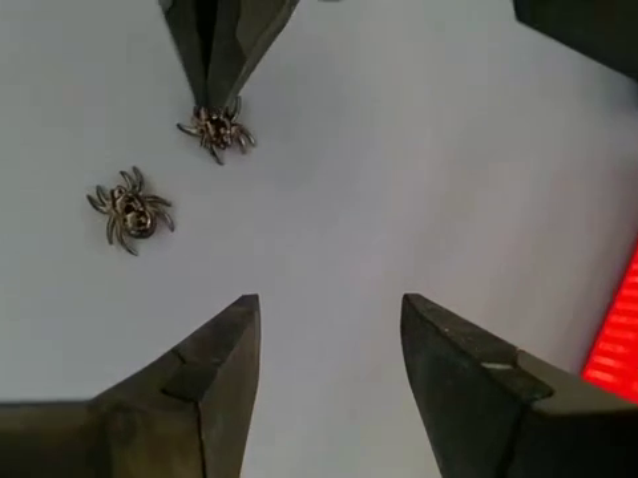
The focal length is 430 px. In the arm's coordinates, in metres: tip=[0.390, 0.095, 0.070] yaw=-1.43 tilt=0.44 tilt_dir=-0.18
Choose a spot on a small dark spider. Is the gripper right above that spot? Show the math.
Small dark spider: pixel (215, 129)
Going straight down, the gripper lands at: (294, 292)
Error right in the picture ~ -0.034 m
Error up in the picture ~ 0.066 m
Picture right, in the arm's axes = (cos(yaw), sin(yaw)) = (cos(-1.43), sin(-1.43)) = (0.140, -0.990)
Picture up, in the arm's axes = (-sin(yaw), cos(yaw)) = (0.990, 0.140)
Move = error right * picture right + error up * picture up = -0.034 * (0.140, -0.990) + 0.066 * (0.990, 0.140) = (0.061, 0.043) m
Goal = tip + move = (0.390, 0.095) + (0.061, 0.043) = (0.451, 0.138) m
Length of the move = sqrt(0.061**2 + 0.043**2) = 0.075 m
Lined up (within 0.02 m)? 0.075 >= 0.02, so no
